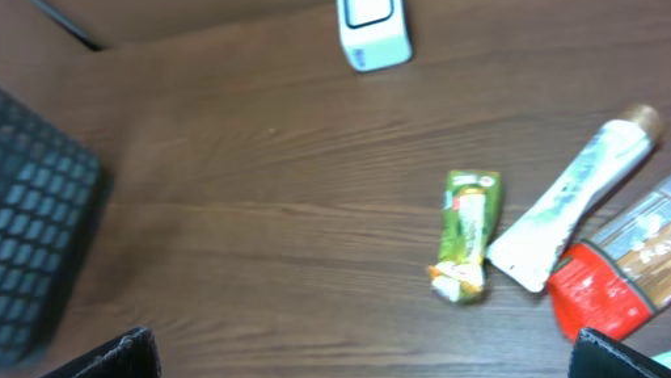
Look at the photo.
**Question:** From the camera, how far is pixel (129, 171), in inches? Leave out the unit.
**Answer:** 30.2

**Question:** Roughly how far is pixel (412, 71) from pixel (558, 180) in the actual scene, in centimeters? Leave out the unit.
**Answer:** 26.0

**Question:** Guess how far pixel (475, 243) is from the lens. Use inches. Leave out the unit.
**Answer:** 16.3

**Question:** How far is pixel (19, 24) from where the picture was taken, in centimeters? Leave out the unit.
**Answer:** 96.7

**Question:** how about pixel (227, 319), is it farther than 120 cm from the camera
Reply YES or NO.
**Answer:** NO

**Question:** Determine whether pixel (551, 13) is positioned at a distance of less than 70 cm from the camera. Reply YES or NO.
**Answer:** YES

